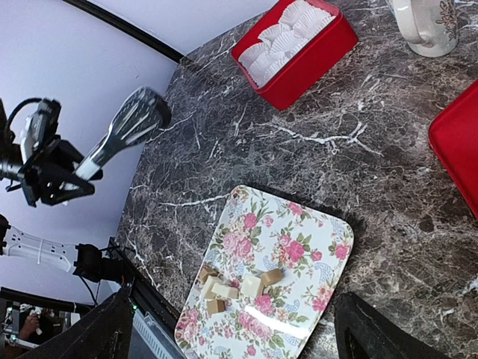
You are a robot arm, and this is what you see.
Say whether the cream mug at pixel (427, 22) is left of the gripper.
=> no
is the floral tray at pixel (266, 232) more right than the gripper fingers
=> yes
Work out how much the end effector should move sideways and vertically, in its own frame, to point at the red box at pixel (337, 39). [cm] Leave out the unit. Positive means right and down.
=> [15.0, -13.6]
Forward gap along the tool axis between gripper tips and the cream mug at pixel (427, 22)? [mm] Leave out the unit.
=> 169
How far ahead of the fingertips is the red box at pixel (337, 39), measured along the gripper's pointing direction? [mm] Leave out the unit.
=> 304
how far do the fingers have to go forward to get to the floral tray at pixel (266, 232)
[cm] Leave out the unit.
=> 21.5
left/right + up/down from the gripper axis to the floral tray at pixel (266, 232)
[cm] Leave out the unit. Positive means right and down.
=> [4.5, 12.3]
